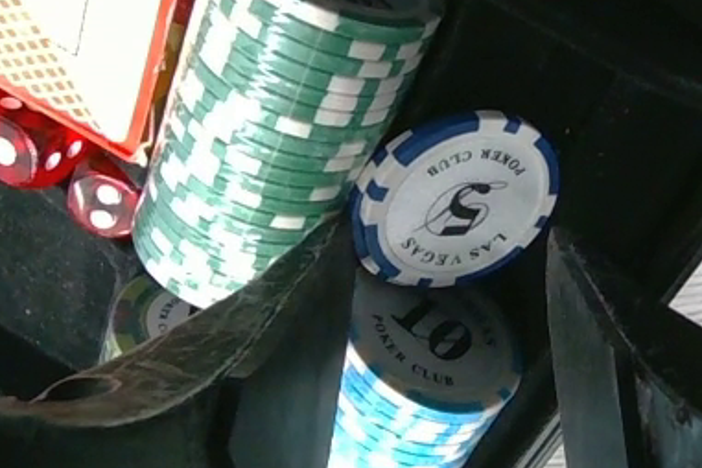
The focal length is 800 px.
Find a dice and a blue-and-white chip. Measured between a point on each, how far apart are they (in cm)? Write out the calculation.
Dice: pixel (24, 148), depth ≈ 17.4 cm
Blue-and-white chip: pixel (454, 196), depth ≈ 14.5 cm
Offset in the image plane ≈ 9.5 cm
Depth offset = 17.4 - 14.5 = 2.9 cm
Total distance = sqrt(offset in the image plane^2 + depth offset^2) = sqrt(9.5^2 + 2.9^2) = 9.9 cm
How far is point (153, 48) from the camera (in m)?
0.153
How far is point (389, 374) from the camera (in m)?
0.145
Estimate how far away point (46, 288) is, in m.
0.222
